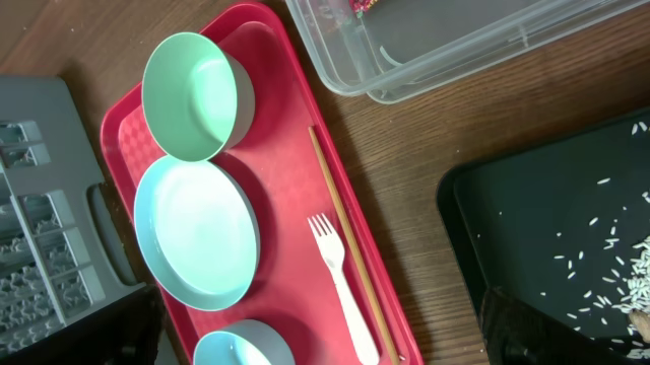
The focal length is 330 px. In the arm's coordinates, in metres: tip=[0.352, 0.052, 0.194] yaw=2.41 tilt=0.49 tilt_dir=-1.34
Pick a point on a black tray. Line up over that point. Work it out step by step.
Black tray: at (526, 196)
Spot straight below the gripper: (419, 188)
Error right in the image ≈ 0.078 m
Error up in the image ≈ 0.000 m
Image right, in the arm's axes = (cos(yaw), sin(yaw)) = (cos(2.41), sin(2.41)) = (-0.744, 0.668)
Image up, in the arm's axes = (-sin(yaw), cos(yaw)) = (-0.668, -0.744)
Move = error right × image right + error up × image up = 0.078 × (-0.744, 0.668) + 0.000 × (-0.668, -0.744) = (-0.058, 0.052) m
New position = tip + move = (0.352, 0.052) + (-0.058, 0.052) = (0.294, 0.104) m
Length of the move = √((-0.058)² + 0.052²) = 0.078 m
Lined up already (within 0.02 m)? 0.078 ≥ 0.02, so no
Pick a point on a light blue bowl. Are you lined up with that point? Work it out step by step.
Light blue bowl: at (197, 231)
Spot straight below the gripper: (419, 188)
Error right in the image ≈ -0.250 m
Error up in the image ≈ -0.071 m
Image right, in the arm's axes = (cos(yaw), sin(yaw)) = (cos(2.41), sin(2.41)) = (-0.744, 0.668)
Image up, in the arm's axes = (-sin(yaw), cos(yaw)) = (-0.668, -0.744)
Move = error right × image right + error up × image up = -0.250 × (-0.744, 0.668) + (-0.071) × (-0.668, -0.744) = (0.233, -0.114) m
New position = tip + move = (0.352, 0.052) + (0.233, -0.114) = (0.585, -0.062) m
Length of the move = √(0.233² + (-0.114)²) = 0.259 m
Lined up (within 0.02 m)? 0.259 ≥ 0.02, so no
